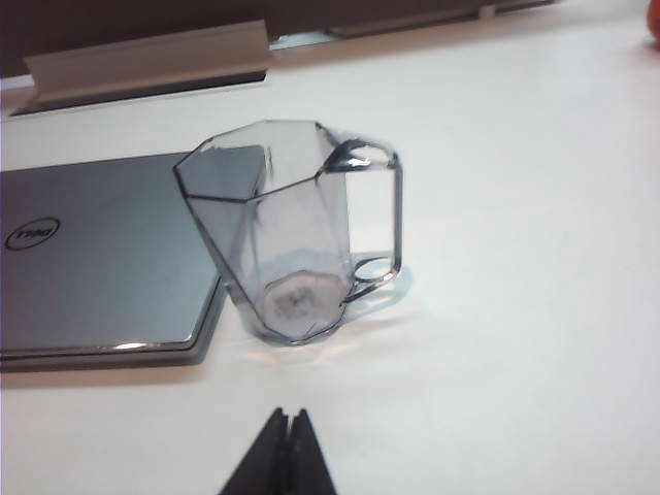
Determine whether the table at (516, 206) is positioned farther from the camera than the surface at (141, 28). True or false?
False.
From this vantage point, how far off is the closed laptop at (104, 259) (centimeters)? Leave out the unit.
31.7
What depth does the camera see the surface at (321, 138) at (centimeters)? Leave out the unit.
24.1
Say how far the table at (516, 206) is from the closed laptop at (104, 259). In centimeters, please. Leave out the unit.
28.4
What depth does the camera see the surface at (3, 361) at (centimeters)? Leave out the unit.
26.8
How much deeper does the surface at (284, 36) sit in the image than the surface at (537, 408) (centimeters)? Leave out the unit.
53.3
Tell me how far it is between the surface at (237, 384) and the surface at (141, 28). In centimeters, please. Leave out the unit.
65.2
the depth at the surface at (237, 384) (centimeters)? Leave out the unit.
24.5
